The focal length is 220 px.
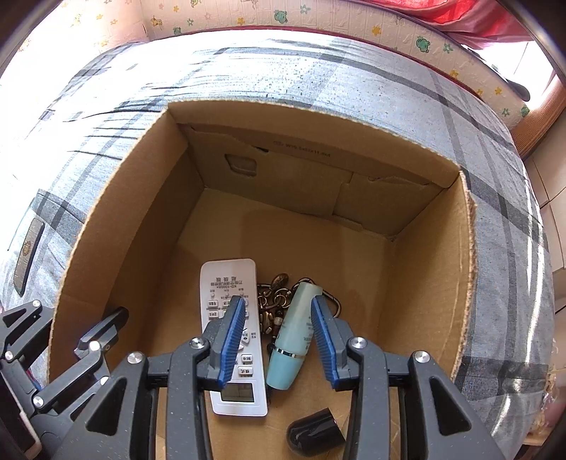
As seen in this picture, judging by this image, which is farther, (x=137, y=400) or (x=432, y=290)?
(x=432, y=290)

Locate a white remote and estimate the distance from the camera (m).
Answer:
(232, 280), 0.167 m

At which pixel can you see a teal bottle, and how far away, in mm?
(288, 347), 148 mm

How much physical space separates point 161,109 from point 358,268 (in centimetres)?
43.9

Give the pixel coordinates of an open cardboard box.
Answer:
(471,283)

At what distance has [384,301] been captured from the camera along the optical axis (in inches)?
7.01

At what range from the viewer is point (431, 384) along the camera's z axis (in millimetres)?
52

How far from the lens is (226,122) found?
0.134 meters

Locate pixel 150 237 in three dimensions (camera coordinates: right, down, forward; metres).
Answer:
(-0.106, -0.006, 0.157)

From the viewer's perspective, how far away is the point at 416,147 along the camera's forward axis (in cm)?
10.1

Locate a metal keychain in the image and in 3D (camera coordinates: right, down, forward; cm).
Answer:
[272, 290], at (-0.5, 3.8, 18.1)

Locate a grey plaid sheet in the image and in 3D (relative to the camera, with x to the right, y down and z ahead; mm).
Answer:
[318, 78], at (80, -335, 339)

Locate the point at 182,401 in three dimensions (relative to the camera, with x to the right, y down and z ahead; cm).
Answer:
(-2.9, 4.6, 4.7)

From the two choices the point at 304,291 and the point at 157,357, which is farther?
the point at 304,291

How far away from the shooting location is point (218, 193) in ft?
0.736

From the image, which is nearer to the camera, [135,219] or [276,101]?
[135,219]

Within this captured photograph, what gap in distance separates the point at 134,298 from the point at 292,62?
0.539 m

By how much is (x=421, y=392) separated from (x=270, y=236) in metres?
0.177

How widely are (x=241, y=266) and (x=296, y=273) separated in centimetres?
5.0

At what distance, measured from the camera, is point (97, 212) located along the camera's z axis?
101mm

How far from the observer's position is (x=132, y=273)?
14.3 cm

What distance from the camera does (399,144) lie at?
105 millimetres
